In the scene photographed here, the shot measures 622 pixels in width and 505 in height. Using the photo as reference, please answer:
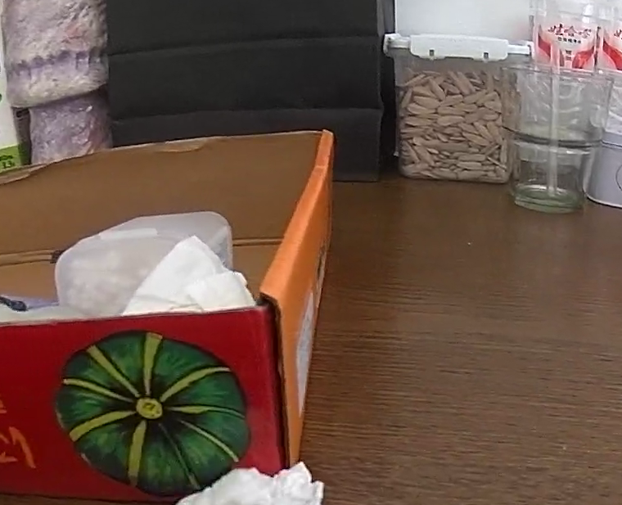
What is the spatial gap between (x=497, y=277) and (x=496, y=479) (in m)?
0.165

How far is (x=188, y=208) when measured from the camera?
0.376 metres

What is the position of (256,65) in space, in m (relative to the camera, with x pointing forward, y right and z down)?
(0.513, -0.049, -0.164)

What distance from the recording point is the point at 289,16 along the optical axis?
490 millimetres

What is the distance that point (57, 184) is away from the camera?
0.379 metres

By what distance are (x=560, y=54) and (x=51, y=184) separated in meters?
0.419

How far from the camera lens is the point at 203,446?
168 millimetres

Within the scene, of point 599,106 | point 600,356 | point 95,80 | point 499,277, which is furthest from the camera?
point 95,80

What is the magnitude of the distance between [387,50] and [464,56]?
0.064m

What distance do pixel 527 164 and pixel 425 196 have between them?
0.084 meters

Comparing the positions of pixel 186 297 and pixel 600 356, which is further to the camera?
pixel 600 356

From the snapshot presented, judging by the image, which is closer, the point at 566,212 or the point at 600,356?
the point at 600,356

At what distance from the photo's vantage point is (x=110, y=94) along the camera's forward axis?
55.3 centimetres

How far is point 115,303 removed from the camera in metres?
0.231

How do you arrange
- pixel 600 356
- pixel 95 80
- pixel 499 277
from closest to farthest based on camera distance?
1. pixel 600 356
2. pixel 499 277
3. pixel 95 80

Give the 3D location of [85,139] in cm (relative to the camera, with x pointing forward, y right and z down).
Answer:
(60.1, -23.3, -12.6)

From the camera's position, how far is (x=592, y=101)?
0.422 m

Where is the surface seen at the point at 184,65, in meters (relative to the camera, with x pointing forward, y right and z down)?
(0.529, -0.115, -0.173)

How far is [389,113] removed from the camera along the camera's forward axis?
0.523 metres

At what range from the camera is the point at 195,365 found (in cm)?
15.6

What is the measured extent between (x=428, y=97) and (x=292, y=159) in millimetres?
188

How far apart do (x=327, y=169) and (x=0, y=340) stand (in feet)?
0.513

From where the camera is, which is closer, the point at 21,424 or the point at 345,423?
the point at 21,424
